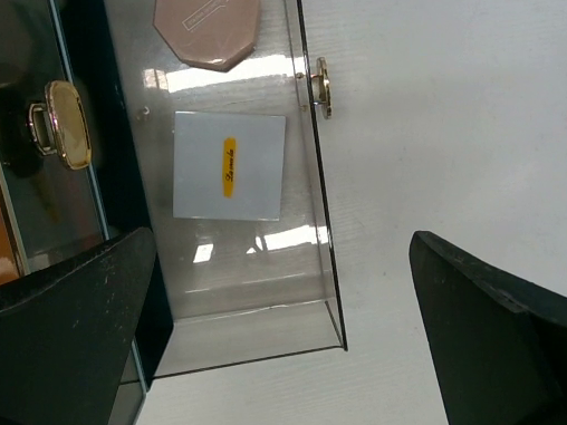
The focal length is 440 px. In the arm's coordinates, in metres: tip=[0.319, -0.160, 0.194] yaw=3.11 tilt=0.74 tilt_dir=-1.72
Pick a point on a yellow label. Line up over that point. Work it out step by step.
Yellow label: at (229, 146)
Going straight down, the gripper lands at: (267, 176)
Gap right in the picture ≈ -0.027 m
Gap up in the picture ≈ 0.022 m
Picture right, in the arm's axes = (cos(yaw), sin(yaw)) = (cos(3.11), sin(3.11)) = (-1.000, 0.032)
Picture up, in the arm's axes = (-sin(yaw), cos(yaw)) = (-0.032, -1.000)
Move = gap right × picture right + gap up × picture up = -0.027 × (-1.000, 0.032) + 0.022 × (-0.032, -1.000) = (0.026, -0.023) m
New position = tip + move = (0.319, -0.160) + (0.026, -0.023) = (0.345, -0.183) m
Length of the move = √(0.026² + (-0.023)²) = 0.035 m
Already lined up (within 0.02 m)? 0.035 ≥ 0.02, so no
